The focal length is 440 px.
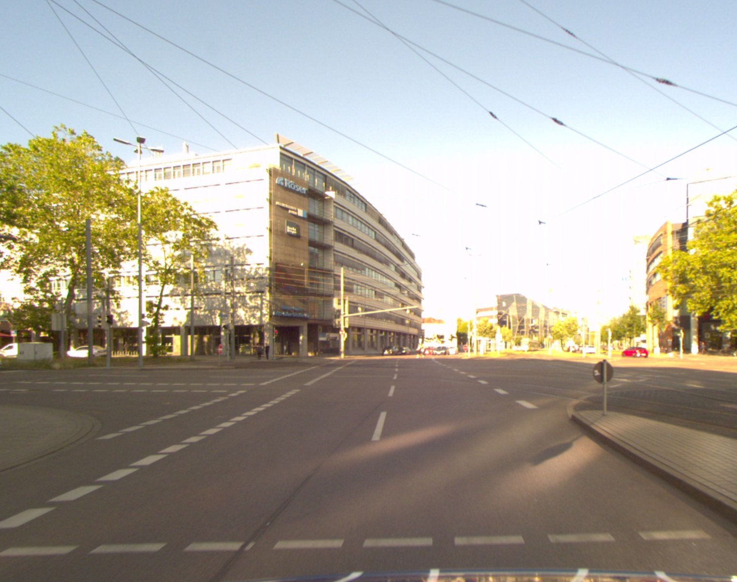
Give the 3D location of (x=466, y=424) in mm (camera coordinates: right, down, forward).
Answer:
(2000, 2680, 8380)

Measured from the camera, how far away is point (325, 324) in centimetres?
6228

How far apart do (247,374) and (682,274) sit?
179 ft

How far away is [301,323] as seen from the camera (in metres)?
56.5

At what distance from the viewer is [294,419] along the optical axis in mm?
9960

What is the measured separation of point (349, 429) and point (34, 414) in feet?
28.6

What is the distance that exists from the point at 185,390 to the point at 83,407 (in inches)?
153

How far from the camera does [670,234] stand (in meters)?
70.9

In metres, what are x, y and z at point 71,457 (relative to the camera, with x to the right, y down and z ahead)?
(-4.64, 2.70, 7.50)

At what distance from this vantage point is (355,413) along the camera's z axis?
34.1 feet

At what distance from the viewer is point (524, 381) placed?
17069 millimetres

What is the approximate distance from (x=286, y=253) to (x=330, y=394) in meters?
40.8

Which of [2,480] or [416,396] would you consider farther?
[416,396]

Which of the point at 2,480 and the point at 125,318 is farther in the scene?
the point at 125,318

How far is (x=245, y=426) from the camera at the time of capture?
31.0ft

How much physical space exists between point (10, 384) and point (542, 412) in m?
21.1

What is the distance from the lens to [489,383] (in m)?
16.7

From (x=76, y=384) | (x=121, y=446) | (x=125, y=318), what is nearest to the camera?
(x=121, y=446)

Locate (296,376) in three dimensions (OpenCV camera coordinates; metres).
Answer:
(-3.47, 4.36, 22.55)

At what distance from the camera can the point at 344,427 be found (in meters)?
8.77

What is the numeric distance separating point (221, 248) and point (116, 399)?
4334 centimetres

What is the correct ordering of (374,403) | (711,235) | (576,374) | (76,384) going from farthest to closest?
(711,235), (576,374), (76,384), (374,403)

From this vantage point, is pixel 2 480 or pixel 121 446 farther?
pixel 121 446
